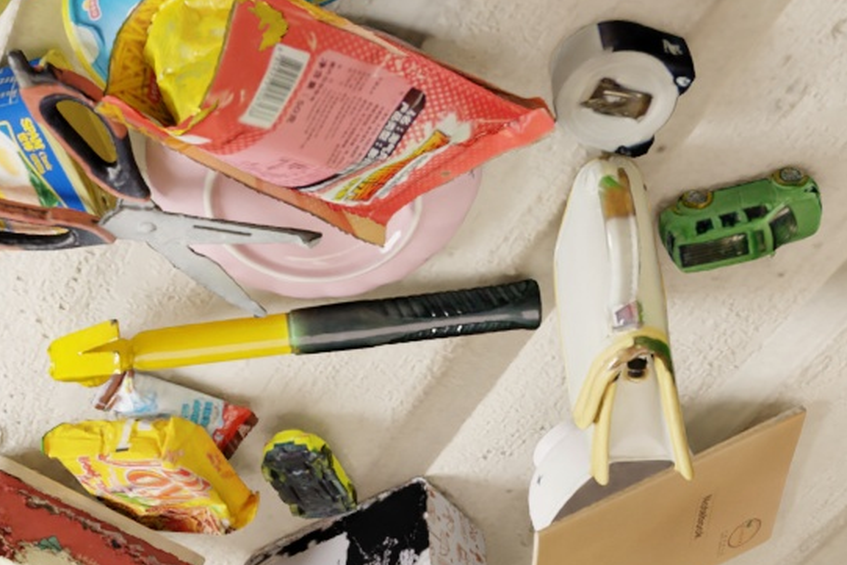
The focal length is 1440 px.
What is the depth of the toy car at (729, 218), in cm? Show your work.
Edges: (661, 241), (821, 200)
Actual span ~ 9.5 cm
Apparent span = sqrt((821 - 661)**2 + (241 - 200)**2) = 165 px
Depth = focal length * actual span / apparent span = 1440 * 9.5 / 165 = 82.9 cm
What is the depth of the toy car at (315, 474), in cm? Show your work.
Edges: (277, 433), (341, 514)
Actual span ~ 7.2 cm
Apparent span = sqrt((341 - 277)**2 + (514 - 433)**2) = 103 px
Depth = focal length * actual span / apparent span = 1440 * 7.2 / 103 = 100.7 cm
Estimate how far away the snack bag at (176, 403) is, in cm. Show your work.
Edges: (104, 383), (247, 434)
Actual span ~ 10.1 cm
Apparent span = sqrt((247 - 104)**2 + (434 - 383)**2) = 152 px
Depth = focal length * actual span / apparent span = 1440 * 10.1 / 152 = 95.7 cm
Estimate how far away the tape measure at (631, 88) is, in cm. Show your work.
Edges: (550, 79), (694, 79)
Actual span ~ 7.6 cm
Apparent span = 694 - 550 = 144 px
Depth = focal length * actual span / apparent span = 1440 * 7.6 / 144 = 76.0 cm
